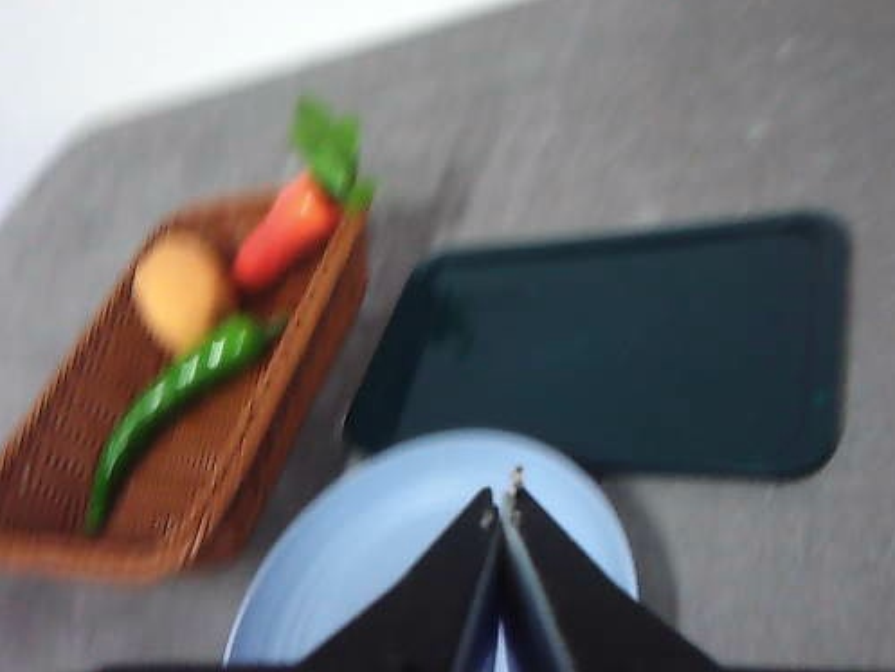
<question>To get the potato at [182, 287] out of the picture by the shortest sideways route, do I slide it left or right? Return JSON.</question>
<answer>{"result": "left"}</answer>
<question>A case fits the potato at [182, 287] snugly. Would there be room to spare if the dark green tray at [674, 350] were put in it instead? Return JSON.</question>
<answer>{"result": "no"}</answer>
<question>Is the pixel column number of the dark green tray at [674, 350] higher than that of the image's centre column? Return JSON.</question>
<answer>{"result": "yes"}</answer>
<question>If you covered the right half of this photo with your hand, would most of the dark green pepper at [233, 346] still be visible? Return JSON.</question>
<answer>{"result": "yes"}</answer>
